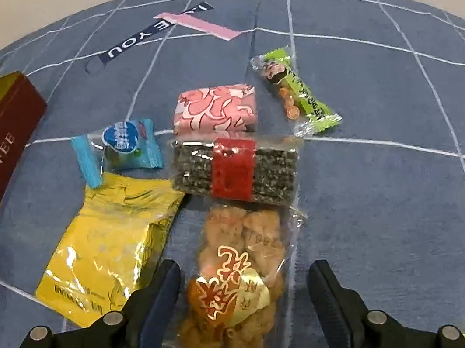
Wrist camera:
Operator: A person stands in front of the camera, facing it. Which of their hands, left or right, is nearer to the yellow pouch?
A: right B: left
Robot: A
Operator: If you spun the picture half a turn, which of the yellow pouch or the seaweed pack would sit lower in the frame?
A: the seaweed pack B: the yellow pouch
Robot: A
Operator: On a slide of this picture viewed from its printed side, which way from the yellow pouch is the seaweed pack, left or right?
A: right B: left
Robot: A
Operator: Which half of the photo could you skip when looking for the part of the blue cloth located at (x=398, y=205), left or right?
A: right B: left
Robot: B
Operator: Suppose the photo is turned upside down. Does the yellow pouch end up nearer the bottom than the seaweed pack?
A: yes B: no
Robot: B
